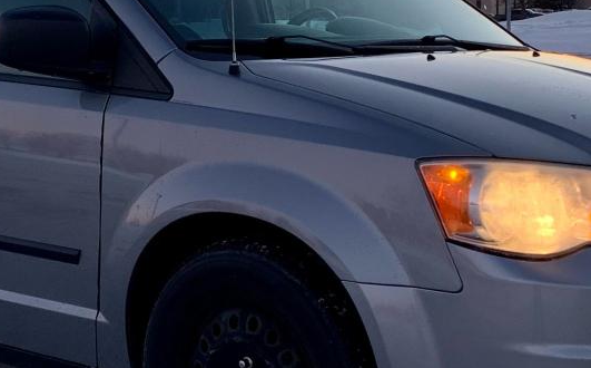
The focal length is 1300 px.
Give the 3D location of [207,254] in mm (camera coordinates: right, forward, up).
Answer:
(-231, 3419, -186)

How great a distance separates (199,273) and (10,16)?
3.06 ft

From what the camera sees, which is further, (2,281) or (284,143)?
(2,281)

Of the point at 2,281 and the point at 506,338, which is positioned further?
the point at 2,281

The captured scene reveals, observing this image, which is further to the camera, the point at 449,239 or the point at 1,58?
the point at 1,58

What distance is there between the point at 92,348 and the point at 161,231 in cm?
50

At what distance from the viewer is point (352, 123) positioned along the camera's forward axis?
10.6ft

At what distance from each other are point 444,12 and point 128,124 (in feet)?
5.01

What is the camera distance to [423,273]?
303 centimetres

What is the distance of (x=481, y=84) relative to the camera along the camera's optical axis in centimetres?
361

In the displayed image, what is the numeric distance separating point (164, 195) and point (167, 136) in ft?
0.54

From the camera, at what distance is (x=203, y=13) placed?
3935 mm

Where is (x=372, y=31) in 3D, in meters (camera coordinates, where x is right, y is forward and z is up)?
(0.25, 4.25, 0.50)

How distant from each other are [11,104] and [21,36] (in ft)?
1.28

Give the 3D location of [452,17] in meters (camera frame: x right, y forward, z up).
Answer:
(0.57, 4.71, 0.60)

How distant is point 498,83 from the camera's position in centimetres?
365

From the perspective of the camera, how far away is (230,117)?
11.3 feet

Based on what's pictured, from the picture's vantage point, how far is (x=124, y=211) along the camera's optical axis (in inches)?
144

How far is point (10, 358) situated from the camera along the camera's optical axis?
4.10 metres

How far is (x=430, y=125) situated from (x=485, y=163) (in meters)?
0.19

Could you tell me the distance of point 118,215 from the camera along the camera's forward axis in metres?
3.67
